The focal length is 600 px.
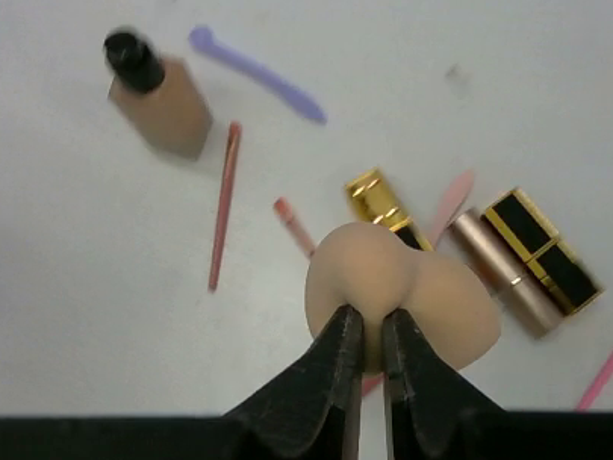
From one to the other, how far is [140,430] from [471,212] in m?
0.292

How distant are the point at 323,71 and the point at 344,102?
0.076 ft

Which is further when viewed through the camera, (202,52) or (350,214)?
(202,52)

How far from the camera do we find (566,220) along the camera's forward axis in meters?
0.317

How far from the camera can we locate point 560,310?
288mm

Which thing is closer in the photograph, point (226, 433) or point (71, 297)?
point (226, 433)

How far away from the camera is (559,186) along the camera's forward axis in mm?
322

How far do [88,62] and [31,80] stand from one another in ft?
0.112

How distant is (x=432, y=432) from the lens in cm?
7.1

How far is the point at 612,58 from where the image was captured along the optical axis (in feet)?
1.111

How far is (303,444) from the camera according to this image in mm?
70

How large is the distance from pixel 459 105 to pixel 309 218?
10.9 cm

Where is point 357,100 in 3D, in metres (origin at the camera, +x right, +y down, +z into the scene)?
(0.030, -0.075, 0.345)

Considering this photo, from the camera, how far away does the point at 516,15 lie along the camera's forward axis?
35.0 centimetres

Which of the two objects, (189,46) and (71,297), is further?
(189,46)

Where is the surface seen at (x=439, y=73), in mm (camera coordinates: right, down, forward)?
(79, -92, 345)

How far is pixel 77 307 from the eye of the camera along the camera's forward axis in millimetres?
328

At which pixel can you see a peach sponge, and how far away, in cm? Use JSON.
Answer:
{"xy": [400, 286], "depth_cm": 13.7}
